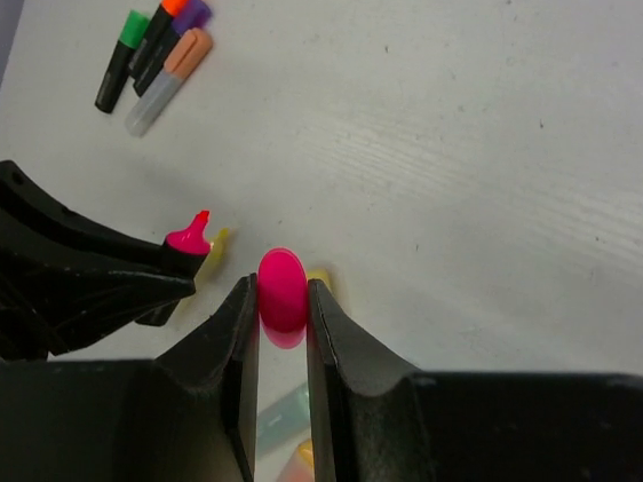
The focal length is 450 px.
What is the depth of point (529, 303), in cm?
22.8
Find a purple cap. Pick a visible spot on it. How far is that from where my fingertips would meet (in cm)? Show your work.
Where the fingertips would meet: at (282, 268), depth ~ 14.9 cm
Purple cap: at (195, 13), depth ~ 38.4 cm
Forward = object depth - fingertip depth = 38.4 - 14.9 = 23.5 cm
Right of the fingertips ~ -7.8 cm
Down from the fingertips ~ -19.0 cm
Distance = sqrt(forward**2 + right**2 + down**2) = sqrt(23.5**2 + (-7.8)**2 + (-19.0)**2) = 31.2 cm
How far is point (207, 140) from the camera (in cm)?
37.8
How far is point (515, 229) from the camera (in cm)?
23.6
